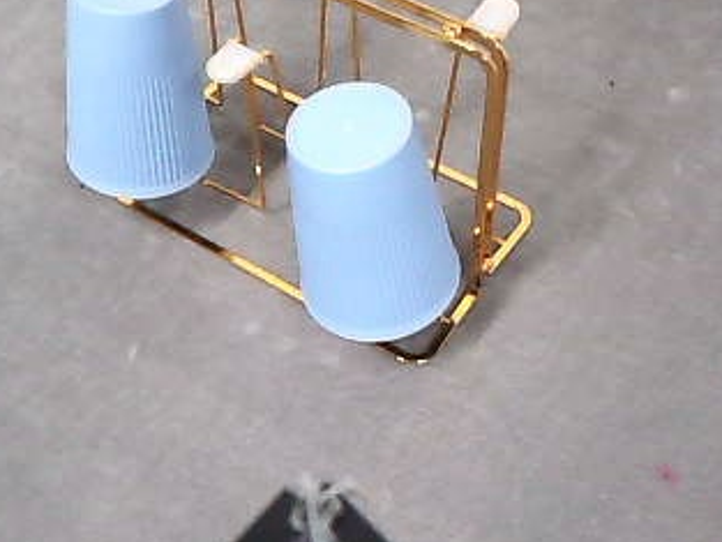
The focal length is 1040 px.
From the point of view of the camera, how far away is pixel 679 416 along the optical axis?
525 mm

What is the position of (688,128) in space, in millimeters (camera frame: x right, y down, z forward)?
(197, -86, 639)

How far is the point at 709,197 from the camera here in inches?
23.91

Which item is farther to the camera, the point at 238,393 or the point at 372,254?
the point at 238,393

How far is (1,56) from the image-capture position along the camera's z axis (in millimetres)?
688

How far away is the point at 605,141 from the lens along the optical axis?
2.082 ft

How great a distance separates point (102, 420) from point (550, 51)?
0.368m

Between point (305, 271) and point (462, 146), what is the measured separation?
0.586 ft

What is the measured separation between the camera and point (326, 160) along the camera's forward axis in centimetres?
43.9

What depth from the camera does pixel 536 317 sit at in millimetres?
561

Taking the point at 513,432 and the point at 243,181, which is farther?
the point at 243,181

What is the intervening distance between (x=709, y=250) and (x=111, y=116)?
33.0cm

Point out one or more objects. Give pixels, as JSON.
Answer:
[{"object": "rack", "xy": [506, 222]}]

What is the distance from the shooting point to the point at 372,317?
0.496m

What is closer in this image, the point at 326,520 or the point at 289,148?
the point at 326,520

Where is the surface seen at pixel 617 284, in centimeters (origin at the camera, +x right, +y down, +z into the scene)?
(13.9, 0.8, 57.3)

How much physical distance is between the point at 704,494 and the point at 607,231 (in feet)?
0.532

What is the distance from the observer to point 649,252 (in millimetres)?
586
